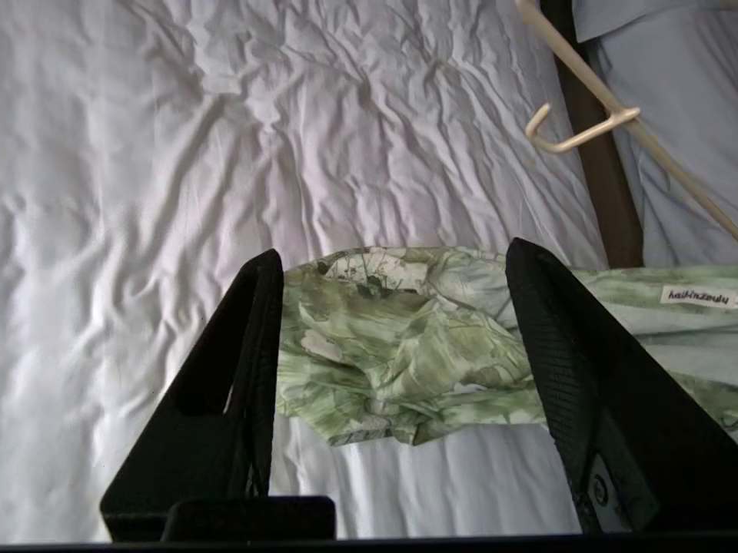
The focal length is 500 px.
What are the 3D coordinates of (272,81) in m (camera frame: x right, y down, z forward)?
(-0.126, -0.254, 0.639)

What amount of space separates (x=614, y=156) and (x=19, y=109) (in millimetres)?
1527

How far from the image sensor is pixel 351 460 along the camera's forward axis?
539 millimetres

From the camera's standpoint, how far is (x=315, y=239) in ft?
1.976

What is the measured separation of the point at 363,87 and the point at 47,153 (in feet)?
1.365

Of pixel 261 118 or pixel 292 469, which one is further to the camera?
pixel 261 118

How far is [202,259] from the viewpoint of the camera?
523 mm

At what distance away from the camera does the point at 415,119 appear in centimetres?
74.3

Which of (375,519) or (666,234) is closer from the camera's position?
(375,519)

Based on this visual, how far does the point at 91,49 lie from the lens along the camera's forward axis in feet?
1.735

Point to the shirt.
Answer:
(397, 345)

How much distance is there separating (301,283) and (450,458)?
27.7 centimetres

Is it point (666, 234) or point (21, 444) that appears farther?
point (666, 234)

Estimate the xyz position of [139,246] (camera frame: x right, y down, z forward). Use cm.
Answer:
(-23.4, -3.1, 49.4)

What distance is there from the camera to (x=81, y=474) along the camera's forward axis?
413 mm

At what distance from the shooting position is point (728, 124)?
1251 mm

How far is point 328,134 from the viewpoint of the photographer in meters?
0.655

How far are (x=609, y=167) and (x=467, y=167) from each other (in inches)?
39.49
